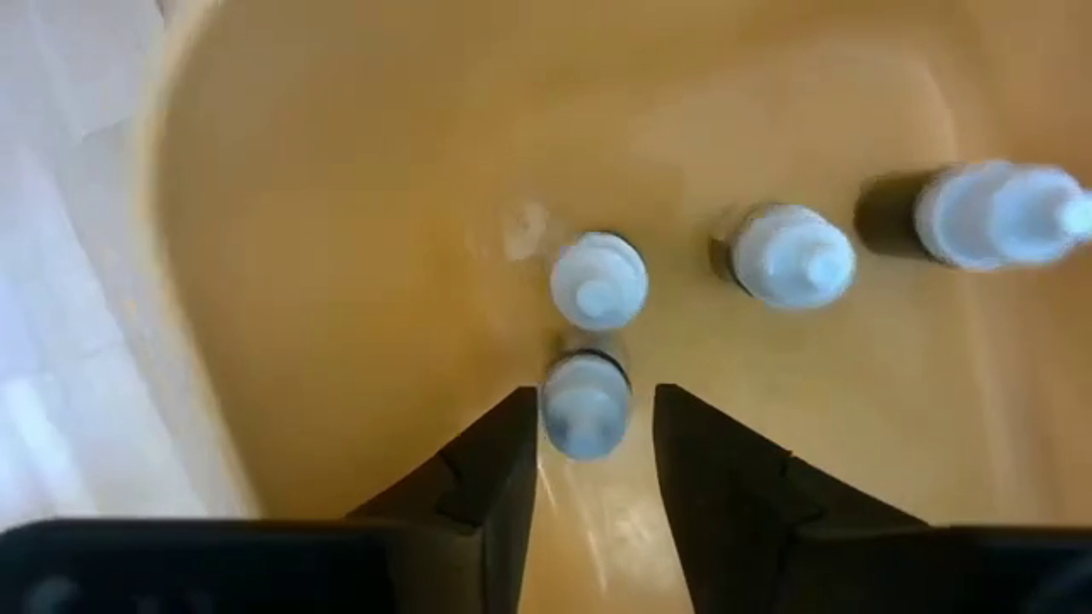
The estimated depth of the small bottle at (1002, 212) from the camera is 87 mm.
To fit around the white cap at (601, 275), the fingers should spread 18 mm.
